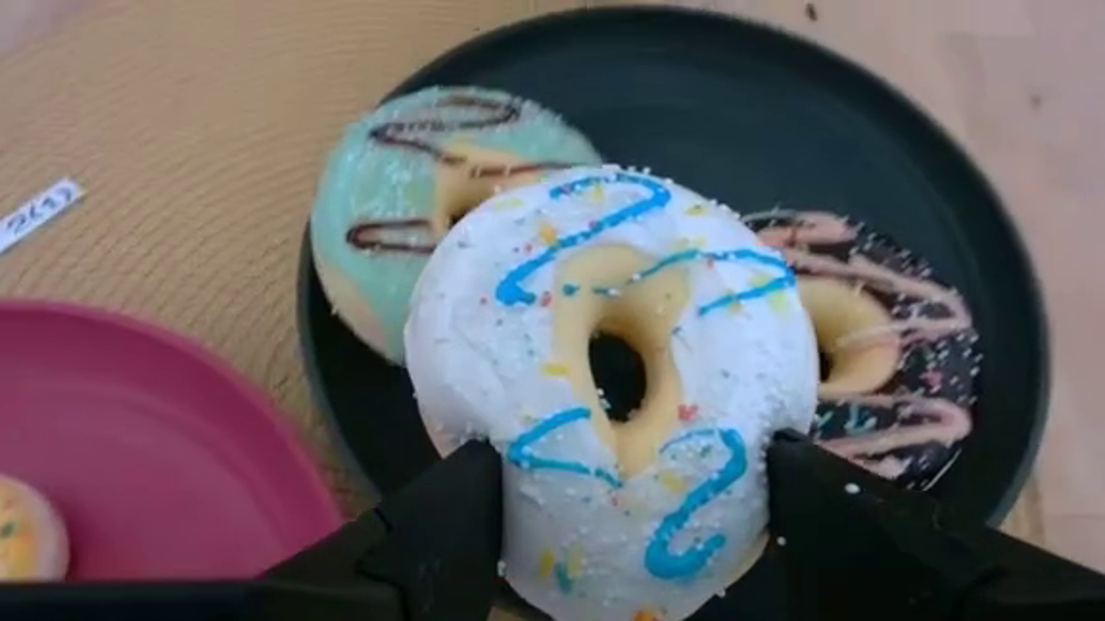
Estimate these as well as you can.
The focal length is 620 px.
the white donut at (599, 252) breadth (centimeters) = 5.6
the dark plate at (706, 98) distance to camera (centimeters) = 22.2
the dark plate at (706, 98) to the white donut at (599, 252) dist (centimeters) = 14.4
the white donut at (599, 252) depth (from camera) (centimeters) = 10.5
